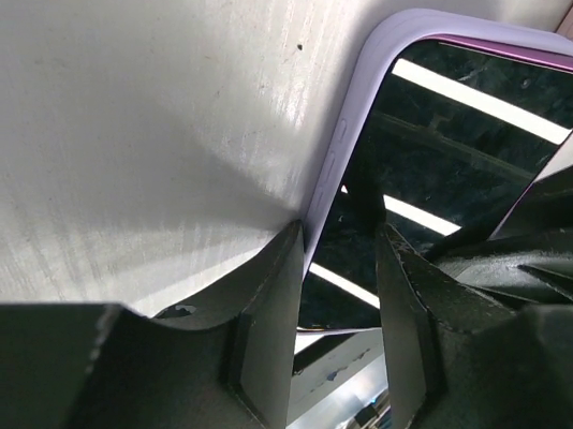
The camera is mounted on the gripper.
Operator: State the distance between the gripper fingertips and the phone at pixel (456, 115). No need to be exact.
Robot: About 6 centimeters
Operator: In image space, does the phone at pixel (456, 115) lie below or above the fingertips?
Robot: Above
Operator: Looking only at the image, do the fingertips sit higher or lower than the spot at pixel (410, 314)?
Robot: Higher
